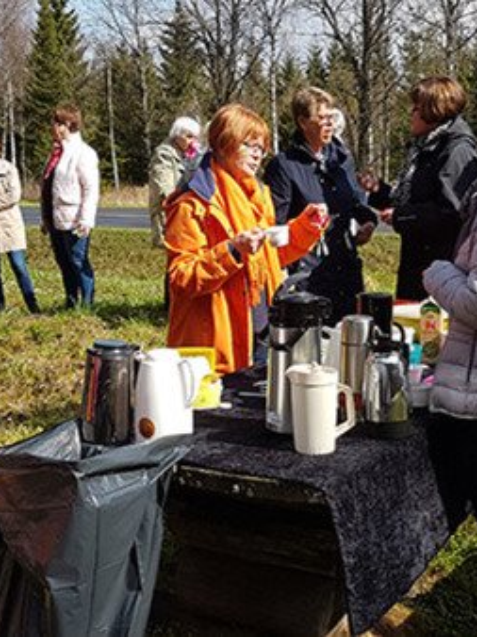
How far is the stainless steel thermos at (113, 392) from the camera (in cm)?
241.8
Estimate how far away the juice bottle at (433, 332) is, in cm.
329.5
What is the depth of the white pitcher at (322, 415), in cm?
227.7
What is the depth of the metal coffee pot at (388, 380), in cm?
246.1
